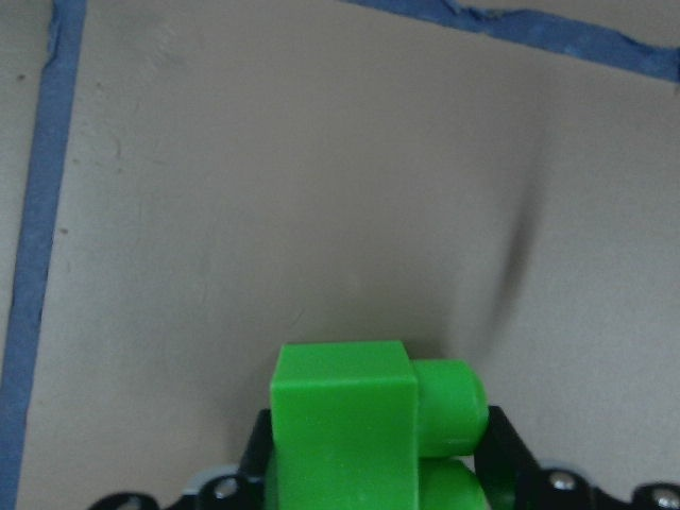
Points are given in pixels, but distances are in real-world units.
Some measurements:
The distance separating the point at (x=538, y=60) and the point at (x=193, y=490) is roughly 147 mm.
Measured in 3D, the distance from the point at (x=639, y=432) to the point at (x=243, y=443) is 131 mm.
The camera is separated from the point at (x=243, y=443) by 164 mm.
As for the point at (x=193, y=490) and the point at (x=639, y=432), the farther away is the point at (x=639, y=432).
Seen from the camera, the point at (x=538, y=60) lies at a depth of 145 mm.
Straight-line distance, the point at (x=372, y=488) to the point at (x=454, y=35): 128 mm.
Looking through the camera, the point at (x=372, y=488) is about 128 mm away.
